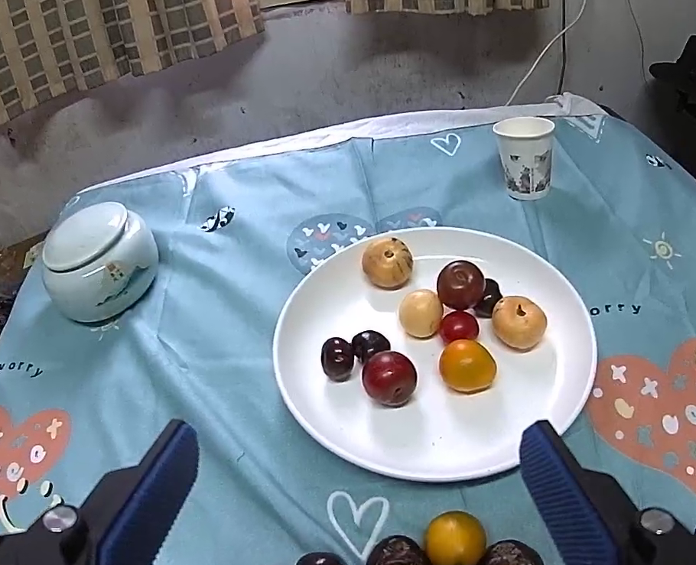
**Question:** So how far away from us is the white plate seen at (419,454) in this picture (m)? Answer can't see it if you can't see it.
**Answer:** 0.306 m

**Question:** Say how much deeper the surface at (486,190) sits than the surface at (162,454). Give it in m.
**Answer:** 0.433 m

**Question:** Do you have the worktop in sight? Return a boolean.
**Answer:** true

